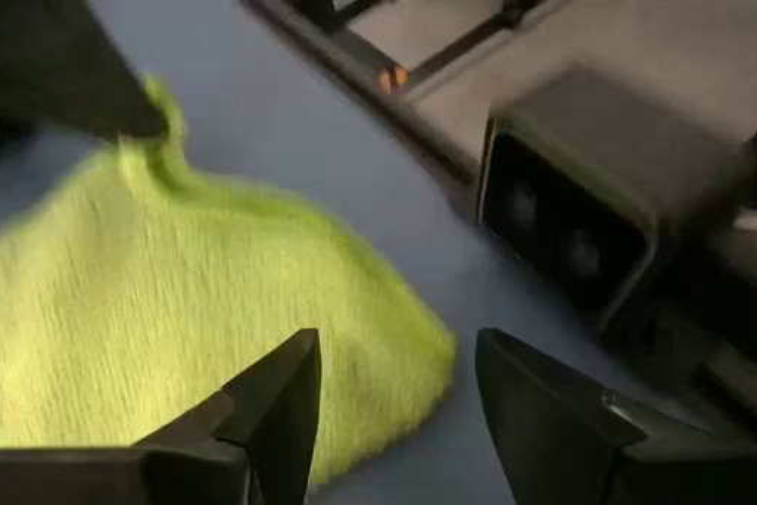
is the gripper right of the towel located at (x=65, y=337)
yes
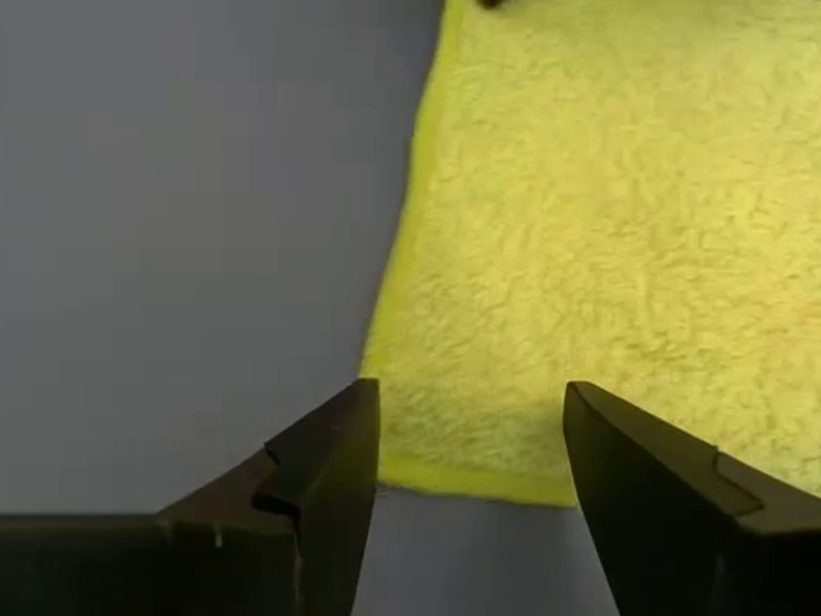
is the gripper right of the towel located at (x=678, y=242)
no
